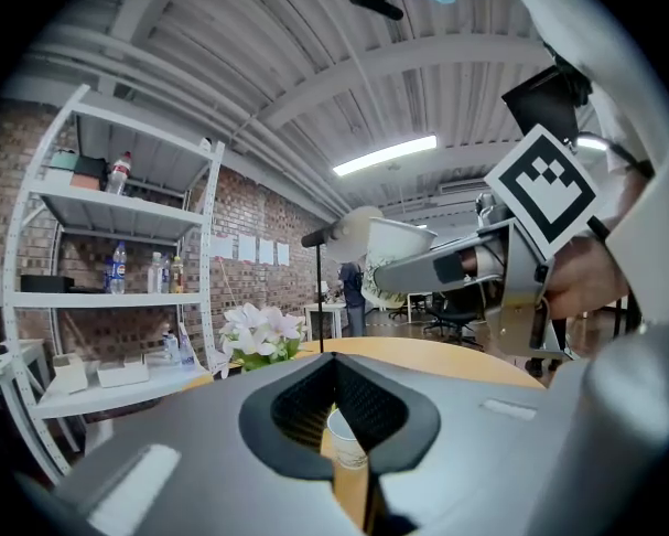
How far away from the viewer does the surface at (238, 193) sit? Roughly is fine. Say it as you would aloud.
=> one hundred fifty-six centimetres
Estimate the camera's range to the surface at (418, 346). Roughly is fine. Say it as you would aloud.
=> sixty-three centimetres
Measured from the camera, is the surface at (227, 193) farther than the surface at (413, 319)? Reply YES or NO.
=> NO
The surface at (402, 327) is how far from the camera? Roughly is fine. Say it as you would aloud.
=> three hundred forty centimetres
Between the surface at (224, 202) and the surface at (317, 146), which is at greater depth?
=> the surface at (317, 146)
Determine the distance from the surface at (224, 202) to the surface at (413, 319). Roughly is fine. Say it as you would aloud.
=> four hundred forty-four centimetres
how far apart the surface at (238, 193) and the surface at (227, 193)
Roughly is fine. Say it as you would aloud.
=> fourteen centimetres
